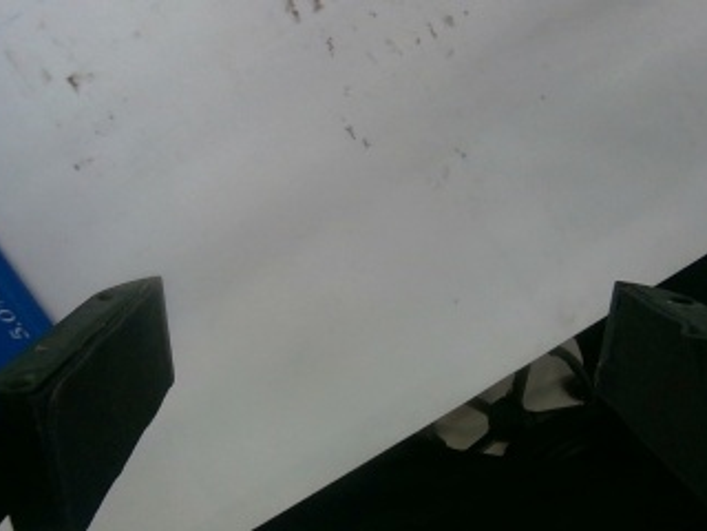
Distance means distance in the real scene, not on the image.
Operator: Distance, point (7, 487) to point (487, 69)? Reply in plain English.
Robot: approx 0.26 meters
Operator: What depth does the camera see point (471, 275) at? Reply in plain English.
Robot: Maybe 0.27 meters.
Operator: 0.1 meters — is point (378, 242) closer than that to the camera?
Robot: no
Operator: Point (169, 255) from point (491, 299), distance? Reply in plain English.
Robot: 0.18 meters
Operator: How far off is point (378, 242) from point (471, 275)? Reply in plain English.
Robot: That's roughly 0.06 meters.
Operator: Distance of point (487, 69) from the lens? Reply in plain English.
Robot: Somewhere near 0.26 meters.
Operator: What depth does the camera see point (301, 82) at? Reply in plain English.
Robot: Looks like 0.25 meters.
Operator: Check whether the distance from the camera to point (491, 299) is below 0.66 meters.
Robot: yes
